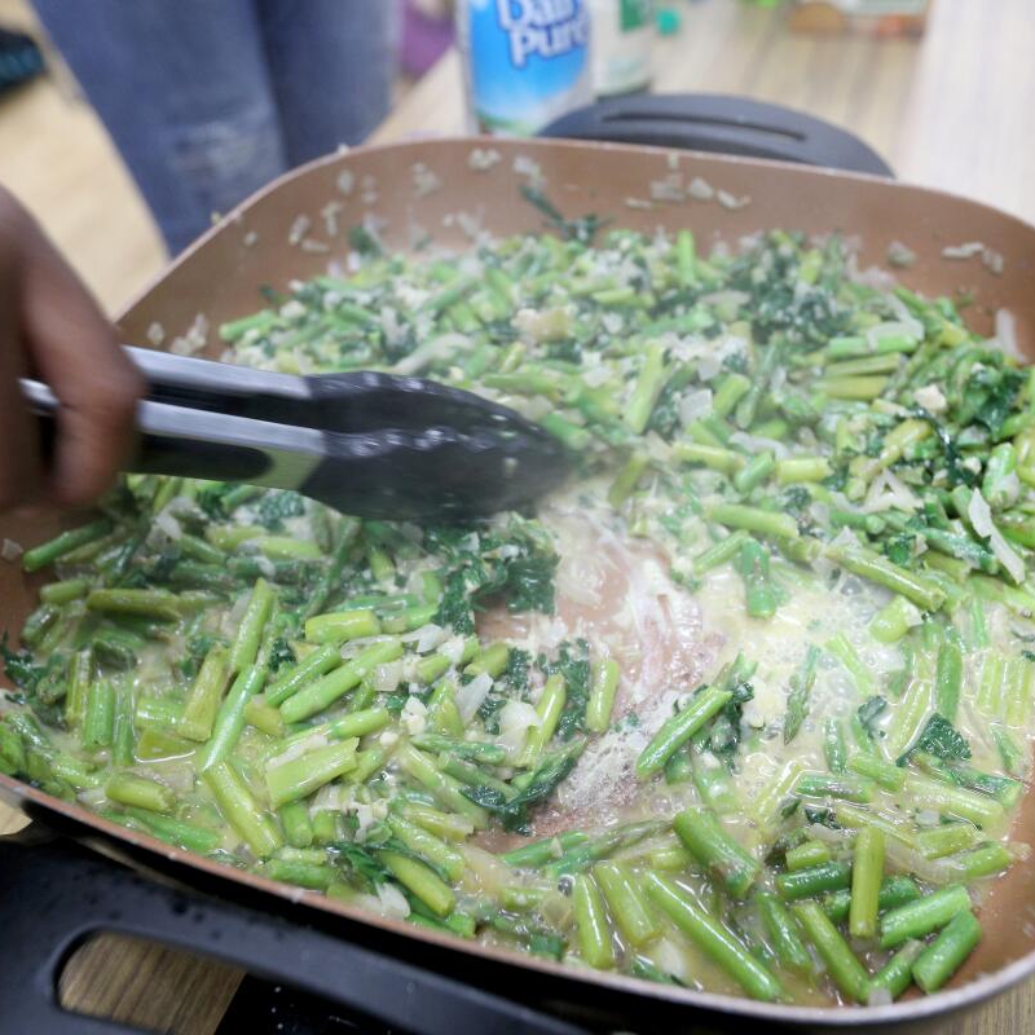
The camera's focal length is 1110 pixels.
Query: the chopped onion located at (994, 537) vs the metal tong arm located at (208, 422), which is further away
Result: the chopped onion
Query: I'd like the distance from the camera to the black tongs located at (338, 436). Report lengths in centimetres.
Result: 31.5 cm
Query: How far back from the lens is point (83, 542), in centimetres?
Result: 35.4 cm
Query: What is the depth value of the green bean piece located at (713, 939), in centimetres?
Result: 27.6 cm
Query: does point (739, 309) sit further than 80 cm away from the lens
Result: no
